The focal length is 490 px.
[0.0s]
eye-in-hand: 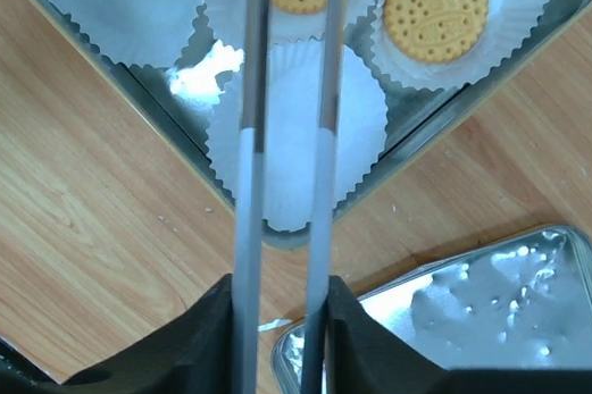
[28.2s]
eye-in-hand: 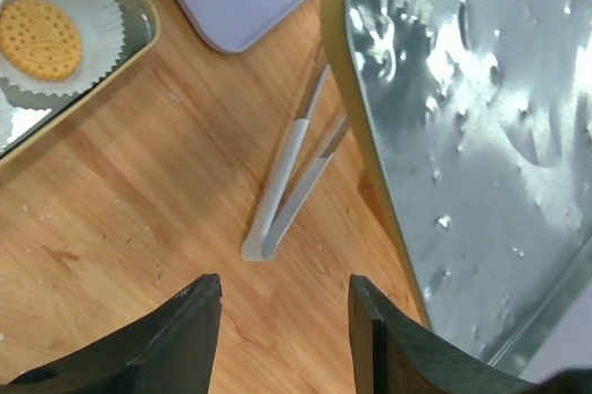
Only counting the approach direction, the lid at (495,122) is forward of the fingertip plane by 61 millimetres.
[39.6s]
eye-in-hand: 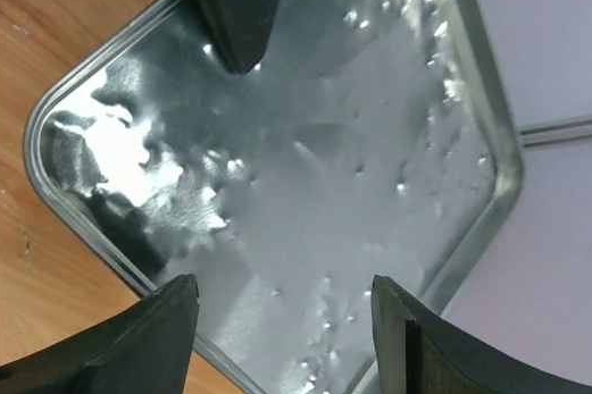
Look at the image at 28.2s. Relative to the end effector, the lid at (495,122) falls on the right.
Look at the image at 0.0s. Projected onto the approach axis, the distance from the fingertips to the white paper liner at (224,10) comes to 132 millimetres.
